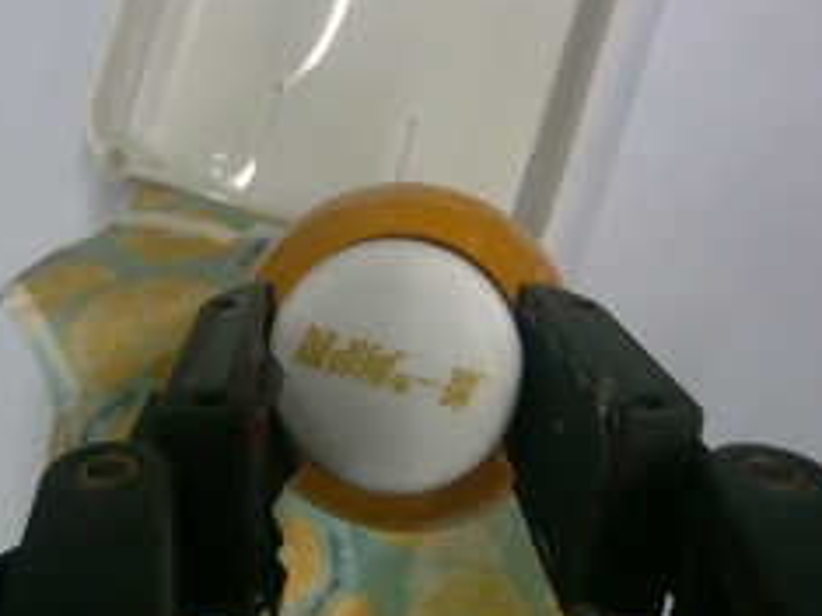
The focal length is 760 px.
Give your best guess for how wide the white bottle cap is.
A: 41 millimeters B: 29 millimeters
Answer:
B
